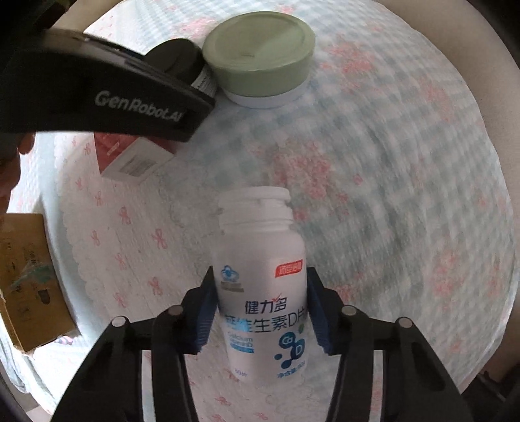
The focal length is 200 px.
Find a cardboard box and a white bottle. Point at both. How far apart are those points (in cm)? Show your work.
Cardboard box: pixel (125, 157), depth ≈ 9.4 cm
White bottle: pixel (259, 255), depth ≈ 8.4 cm
Gap across the image ≈ 9.6 cm
Depth gap = 9.4 − 8.4 = 1.0 cm
Straight-line distance = √(gap across the image² + depth gap²) = √(9.6² + 1.0²) = 9.7 cm
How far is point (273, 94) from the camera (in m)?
0.10
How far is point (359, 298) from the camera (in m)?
0.11
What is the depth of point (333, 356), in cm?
10.9
